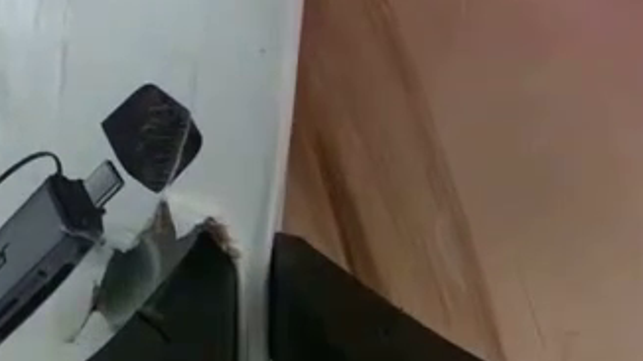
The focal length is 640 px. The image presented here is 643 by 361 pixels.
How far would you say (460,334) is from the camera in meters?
0.122

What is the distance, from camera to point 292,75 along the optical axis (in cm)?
9.5

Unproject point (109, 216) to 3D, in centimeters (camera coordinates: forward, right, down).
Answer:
(9.4, -3.2, 0.5)

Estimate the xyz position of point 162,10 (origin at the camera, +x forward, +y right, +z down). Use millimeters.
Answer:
(90, -23, -25)

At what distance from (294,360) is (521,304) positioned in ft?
0.175

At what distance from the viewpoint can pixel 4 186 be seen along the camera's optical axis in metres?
0.092

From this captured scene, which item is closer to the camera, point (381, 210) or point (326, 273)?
point (326, 273)

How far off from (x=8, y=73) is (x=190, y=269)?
4.0 cm

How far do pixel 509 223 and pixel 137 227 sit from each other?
6.5 cm

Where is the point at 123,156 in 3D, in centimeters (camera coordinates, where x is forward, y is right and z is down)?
(9.3, -3.0, -0.4)

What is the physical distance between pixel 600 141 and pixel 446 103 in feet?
0.087

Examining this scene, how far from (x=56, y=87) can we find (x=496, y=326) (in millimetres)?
86

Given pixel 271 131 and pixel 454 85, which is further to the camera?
pixel 454 85

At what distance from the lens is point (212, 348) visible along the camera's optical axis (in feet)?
0.221

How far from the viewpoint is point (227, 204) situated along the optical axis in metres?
0.096

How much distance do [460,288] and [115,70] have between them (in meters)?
0.071

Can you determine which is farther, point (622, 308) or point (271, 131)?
point (622, 308)

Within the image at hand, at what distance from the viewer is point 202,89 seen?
0.305 feet

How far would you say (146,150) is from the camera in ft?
0.307

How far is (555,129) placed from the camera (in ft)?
0.389

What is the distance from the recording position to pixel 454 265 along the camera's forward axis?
0.120 meters
